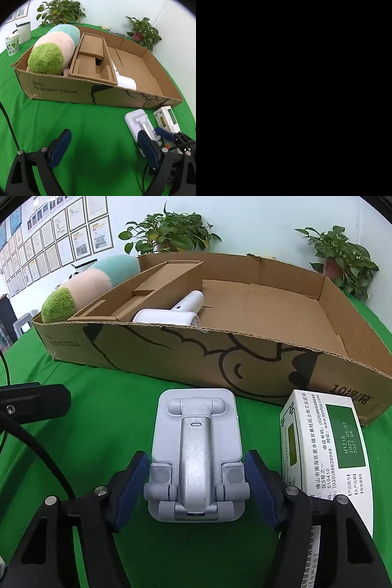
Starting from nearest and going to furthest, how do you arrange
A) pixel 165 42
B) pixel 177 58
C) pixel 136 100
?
pixel 136 100 → pixel 177 58 → pixel 165 42

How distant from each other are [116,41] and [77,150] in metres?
0.46

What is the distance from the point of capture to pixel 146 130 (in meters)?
0.17

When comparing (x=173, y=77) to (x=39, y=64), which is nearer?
(x=39, y=64)

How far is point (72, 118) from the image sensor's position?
16.4 centimetres

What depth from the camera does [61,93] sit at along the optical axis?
148 mm

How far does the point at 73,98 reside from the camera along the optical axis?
165mm

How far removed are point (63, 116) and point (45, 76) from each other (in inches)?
3.15

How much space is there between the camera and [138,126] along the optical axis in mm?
181

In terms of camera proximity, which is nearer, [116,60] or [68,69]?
[68,69]

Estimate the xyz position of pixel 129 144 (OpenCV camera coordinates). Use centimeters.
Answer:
(6.4, 9.6, 16.3)

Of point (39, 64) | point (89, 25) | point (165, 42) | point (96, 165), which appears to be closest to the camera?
point (39, 64)

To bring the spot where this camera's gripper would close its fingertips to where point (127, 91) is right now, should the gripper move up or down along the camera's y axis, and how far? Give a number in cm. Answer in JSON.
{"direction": "up", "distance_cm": 5.4}

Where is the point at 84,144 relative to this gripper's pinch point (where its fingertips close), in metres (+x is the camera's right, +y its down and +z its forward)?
(-0.032, 0.036, 0.014)

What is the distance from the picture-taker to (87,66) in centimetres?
20.5

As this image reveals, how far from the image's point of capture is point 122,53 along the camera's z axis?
402mm

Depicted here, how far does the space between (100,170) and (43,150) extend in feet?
0.35

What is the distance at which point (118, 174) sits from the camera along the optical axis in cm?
12.1

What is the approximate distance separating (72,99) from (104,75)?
0.255 feet

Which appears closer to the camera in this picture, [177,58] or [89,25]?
[177,58]

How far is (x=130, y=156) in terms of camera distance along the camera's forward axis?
0.15 m

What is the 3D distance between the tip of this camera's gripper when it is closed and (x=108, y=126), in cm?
5.2

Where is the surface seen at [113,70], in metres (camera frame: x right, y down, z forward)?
(0.029, -0.053, 0.174)

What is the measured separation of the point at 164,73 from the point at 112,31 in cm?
71.3

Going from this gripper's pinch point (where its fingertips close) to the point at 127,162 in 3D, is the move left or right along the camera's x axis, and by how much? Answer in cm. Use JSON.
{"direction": "right", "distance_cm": 4.7}

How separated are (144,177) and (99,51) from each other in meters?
0.34

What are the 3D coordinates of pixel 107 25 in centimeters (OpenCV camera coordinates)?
(9.8, -88.4, 87.3)
